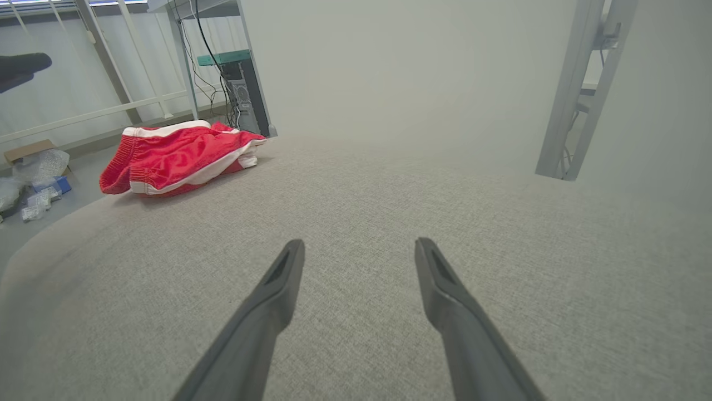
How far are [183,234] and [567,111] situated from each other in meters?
0.603

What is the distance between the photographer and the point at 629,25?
369 mm

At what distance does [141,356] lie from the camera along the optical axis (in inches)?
6.14

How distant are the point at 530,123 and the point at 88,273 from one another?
66.6cm

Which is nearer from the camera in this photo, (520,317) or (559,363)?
(559,363)

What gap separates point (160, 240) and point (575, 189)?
391mm

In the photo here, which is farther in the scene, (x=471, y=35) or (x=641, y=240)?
(x=471, y=35)

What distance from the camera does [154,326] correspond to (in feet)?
0.563

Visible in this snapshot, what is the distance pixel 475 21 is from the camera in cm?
49.1

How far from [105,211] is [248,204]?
201mm

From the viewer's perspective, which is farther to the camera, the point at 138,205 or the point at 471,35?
the point at 471,35

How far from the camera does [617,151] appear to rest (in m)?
0.442

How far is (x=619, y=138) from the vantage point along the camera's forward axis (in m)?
0.433

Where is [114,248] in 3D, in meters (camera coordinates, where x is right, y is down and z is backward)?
(-0.230, 0.025, -0.255)

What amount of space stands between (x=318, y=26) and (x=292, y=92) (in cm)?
24.1

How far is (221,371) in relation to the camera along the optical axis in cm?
5.8

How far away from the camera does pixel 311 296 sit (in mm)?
171

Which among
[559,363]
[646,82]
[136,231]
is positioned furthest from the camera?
[646,82]

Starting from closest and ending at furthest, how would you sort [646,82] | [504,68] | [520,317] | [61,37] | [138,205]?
[520,317] → [138,205] → [646,82] → [504,68] → [61,37]

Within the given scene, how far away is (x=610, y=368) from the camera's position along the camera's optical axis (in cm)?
11.4

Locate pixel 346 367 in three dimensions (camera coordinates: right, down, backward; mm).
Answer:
(-4, 70, -131)

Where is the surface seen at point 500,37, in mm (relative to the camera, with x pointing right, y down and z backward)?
(258, -330, -478)

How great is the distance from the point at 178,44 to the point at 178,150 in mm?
1426
